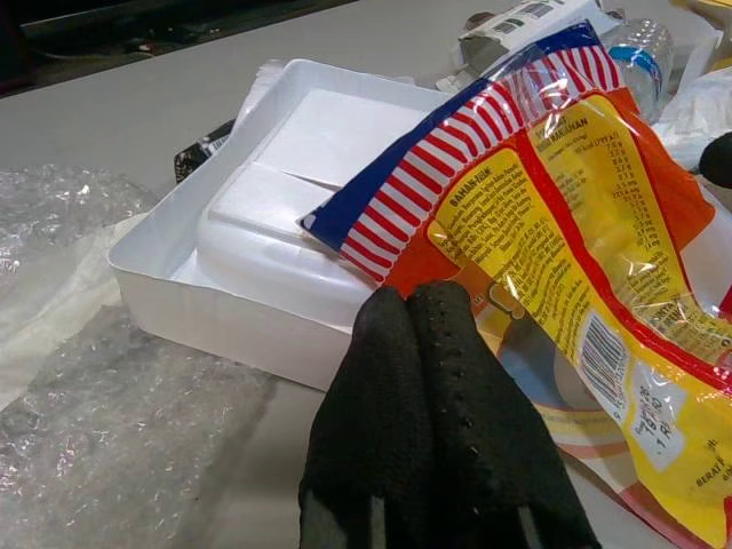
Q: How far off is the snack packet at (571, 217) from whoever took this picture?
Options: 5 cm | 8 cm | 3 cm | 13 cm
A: 13 cm
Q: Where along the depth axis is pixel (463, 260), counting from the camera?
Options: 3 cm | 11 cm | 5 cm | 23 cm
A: 11 cm
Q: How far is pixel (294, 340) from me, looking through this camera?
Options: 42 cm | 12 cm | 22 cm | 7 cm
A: 12 cm
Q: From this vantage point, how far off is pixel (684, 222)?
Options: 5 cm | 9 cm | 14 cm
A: 14 cm
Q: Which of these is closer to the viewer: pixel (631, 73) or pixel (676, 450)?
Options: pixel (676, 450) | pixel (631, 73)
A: pixel (676, 450)
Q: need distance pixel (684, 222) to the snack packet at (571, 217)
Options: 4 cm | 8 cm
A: 4 cm
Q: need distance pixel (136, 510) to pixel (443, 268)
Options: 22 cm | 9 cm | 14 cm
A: 9 cm
